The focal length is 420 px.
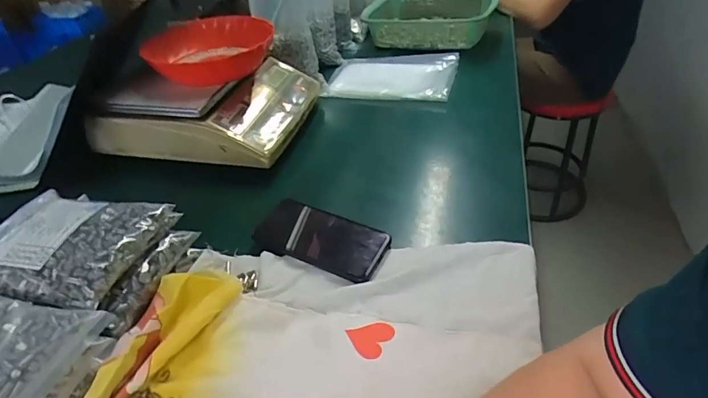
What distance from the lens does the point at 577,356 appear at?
31.0cm

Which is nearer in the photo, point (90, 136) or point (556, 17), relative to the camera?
point (90, 136)

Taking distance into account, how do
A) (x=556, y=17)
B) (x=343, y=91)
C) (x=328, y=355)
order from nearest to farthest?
(x=328, y=355)
(x=343, y=91)
(x=556, y=17)

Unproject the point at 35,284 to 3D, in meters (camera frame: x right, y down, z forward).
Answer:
(-0.288, 0.078, 0.383)

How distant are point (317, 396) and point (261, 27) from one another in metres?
0.594

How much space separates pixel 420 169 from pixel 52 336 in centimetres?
79.6

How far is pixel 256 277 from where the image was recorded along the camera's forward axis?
0.487 meters

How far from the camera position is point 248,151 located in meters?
0.623

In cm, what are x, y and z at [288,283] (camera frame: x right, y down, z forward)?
(-7.3, 9.4, 47.5)

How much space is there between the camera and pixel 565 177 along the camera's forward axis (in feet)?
5.043

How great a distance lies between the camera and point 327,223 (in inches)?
20.75

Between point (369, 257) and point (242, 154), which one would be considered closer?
point (369, 257)

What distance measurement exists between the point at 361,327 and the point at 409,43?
684 millimetres

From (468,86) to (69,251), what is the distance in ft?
2.436

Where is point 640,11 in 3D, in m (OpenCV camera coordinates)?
(0.754, -0.493, 1.113)

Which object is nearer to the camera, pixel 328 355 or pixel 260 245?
pixel 328 355

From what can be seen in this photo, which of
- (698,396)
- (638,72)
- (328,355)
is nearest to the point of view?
(698,396)

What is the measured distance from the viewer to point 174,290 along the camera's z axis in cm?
43.1

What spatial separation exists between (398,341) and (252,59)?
471mm

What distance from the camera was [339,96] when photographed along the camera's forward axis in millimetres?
832

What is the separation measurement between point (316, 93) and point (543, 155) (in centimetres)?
122.5

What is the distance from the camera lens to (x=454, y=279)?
459 mm

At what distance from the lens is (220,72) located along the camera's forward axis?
64.4 cm
